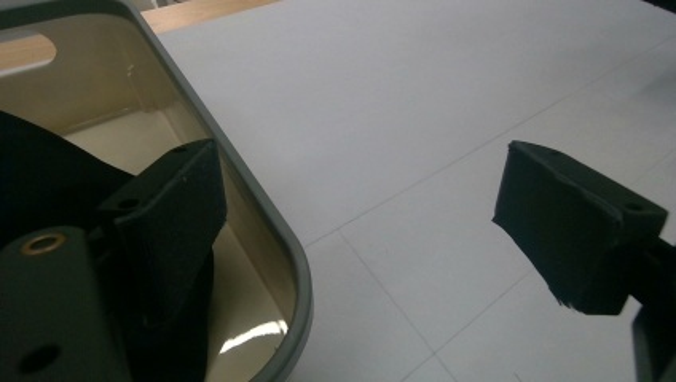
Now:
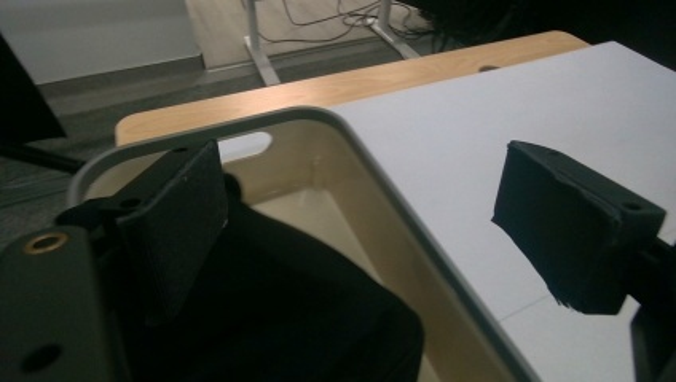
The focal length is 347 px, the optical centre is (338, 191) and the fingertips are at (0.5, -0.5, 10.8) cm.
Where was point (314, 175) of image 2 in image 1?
[136, 92]
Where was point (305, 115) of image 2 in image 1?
[92, 7]
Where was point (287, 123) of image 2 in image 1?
[66, 19]
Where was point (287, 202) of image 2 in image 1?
[111, 131]
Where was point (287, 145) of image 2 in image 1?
[86, 52]
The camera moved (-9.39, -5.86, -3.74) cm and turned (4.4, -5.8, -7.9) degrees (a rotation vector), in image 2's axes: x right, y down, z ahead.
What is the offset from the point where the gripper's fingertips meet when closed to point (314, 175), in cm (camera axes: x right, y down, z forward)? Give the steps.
Same point in image 1: (136, 92)
Lens distortion: small
Without the rotation = (136, 92) rotated by (-4.4, 5.8, 7.9) degrees = (196, 102)
Shift in x = 196 - 314 = -118 px
Pixels from centre = 196 - 338 = -142 px
Depth = (focal length × move right - pixels from centre × move ahead) / shift = (347 × (-9.39) - (-142) × (-3.74)) / (-118) = (-3258.33 - 531.08) / (-118) = -3789.41 / (-118) = 32.1 cm
Right of the camera = (x - centre x) × depth / focal length = (314 - 338) × 32.1 / 347 = -2.2 cm
Down from the camera = (y - centre y) × depth / focal length = (175 - 191) × 32.1 / 347 = -1.5 cm
Offset = (right, down, depth) - fingertips = (-2.2, -1.5, 32.1) - (0.5, -0.5, 10.8) = (-2.7, -1.0, 21.3) cm
Between the fingers? no
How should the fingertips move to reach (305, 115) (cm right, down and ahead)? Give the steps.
Same point in image 1: (92, 7)
Lens distortion: small
Without the rotation = (92, 7) rotated by (-4.4, 5.8, 7.9) degrees = (172, 23)
Shift in x = 172 - 305 = -133 px
Pixels from centre = 172 - 338 = -166 px
Depth = (focal length × move right - pixels from centre × move ahead) / shift = (347 × (-9.39) - (-166) × (-3.74)) / (-133) = (-3258.33 - 620.84) / (-133) = -3879.17 / (-133) = 29.2 cm
Right of the camera = (x - centre x) × depth / focal length = (305 - 338) × 29.2 / 347 = -2.8 cm
Down from the camera = (y - centre y) × depth / focal length = (115 - 191) × 29.2 / 347 = -6.4 cm
Offset = (right, down, depth) - fingertips = (-2.8, -6.4, 29.2) - (0.5, -0.5, 10.8) = (-3.3, -5.9, 18.4) cm
Between the fingers? no
